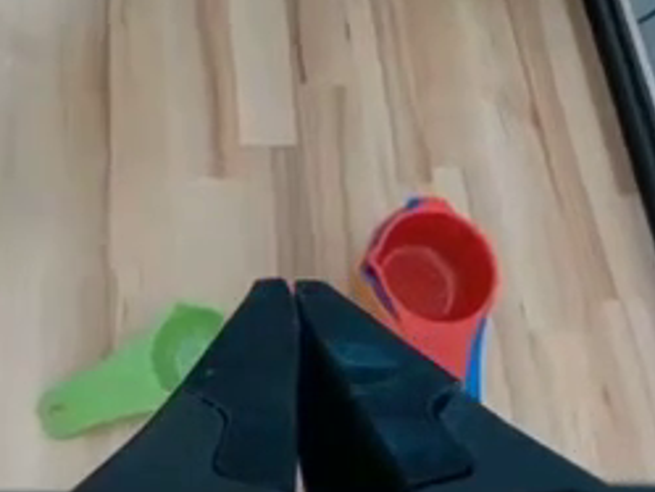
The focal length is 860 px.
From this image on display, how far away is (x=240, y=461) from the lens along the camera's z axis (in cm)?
6.3

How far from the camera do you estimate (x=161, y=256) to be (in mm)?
567

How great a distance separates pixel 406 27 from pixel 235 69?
0.479 ft

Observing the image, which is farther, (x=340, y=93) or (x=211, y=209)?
(x=340, y=93)

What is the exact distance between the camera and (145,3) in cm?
63.8

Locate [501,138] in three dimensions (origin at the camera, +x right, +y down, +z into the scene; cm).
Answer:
(12.8, -8.3, 65.9)

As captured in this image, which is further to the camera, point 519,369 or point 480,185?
point 480,185

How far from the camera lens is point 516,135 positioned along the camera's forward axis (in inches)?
26.11

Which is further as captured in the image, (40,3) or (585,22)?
(585,22)

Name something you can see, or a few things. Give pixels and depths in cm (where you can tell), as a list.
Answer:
- blue handle (474,374)
- red cup (435,272): 56.3 cm

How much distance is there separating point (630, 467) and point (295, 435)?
0.56m

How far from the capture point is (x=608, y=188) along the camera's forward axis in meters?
0.66

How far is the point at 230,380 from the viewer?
0.250 feet

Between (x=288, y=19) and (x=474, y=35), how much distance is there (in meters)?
0.15

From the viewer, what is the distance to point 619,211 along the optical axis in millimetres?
657

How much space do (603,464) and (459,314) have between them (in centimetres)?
13.8

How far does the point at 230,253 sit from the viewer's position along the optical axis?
57.9 cm

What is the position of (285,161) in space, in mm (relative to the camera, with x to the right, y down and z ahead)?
(-32, -61, 613)
